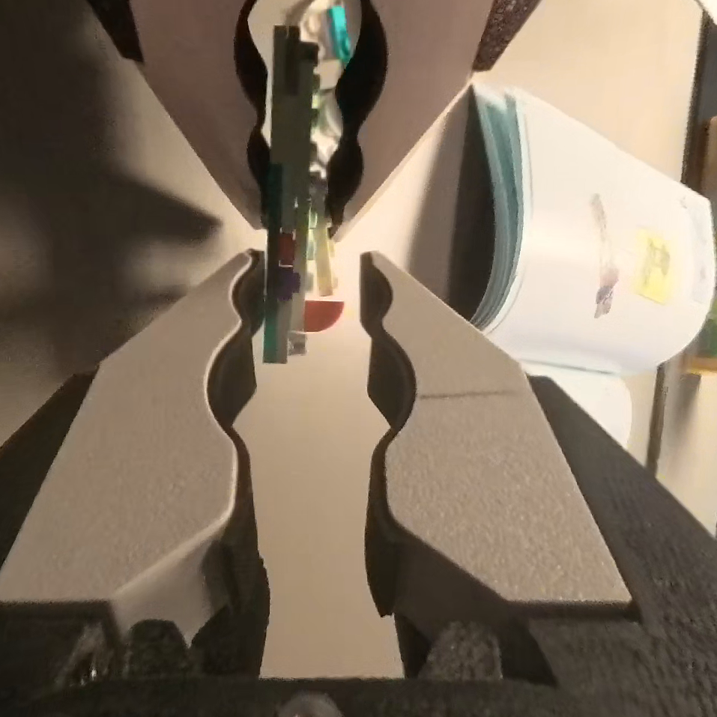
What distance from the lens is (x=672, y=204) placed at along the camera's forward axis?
0.32 metres

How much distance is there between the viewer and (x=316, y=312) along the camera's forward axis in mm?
149

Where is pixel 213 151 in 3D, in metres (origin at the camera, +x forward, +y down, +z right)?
(0.131, -0.048, -0.033)

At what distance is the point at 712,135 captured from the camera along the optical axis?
462 mm

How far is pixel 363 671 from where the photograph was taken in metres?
0.23

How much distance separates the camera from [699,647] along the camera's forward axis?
65 millimetres

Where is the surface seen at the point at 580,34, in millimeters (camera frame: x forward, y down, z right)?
(317, -174, 116)

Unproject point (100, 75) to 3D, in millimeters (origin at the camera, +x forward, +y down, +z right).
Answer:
(141, -72, -65)

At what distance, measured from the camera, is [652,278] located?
29.7 cm

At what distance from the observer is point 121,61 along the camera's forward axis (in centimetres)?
14.5

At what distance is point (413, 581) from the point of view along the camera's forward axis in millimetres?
74

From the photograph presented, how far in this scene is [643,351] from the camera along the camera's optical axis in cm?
32.6
